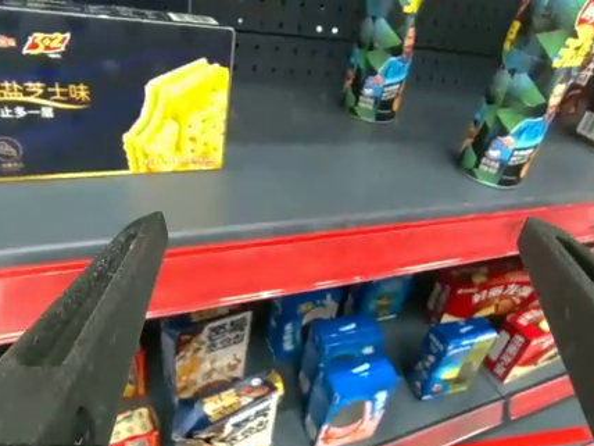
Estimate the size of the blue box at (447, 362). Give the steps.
True size: about 13.7 cm
Edge pixels: (429, 397), (470, 320)
Size in the image = sqrt((470 - 429)^2 + (397 - 320)^2) = 87 px
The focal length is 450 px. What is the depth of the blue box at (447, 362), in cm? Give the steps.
Depth = focal length * true size / size in the image = 450 * 13.7 / 87 = 70.9 cm
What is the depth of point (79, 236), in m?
0.244
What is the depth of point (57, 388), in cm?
7.6
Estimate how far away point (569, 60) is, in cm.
36.3
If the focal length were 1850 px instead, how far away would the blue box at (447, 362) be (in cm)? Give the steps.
Depth = focal length * true size / size in the image = 1850 * 13.7 / 87 = 291.3 cm
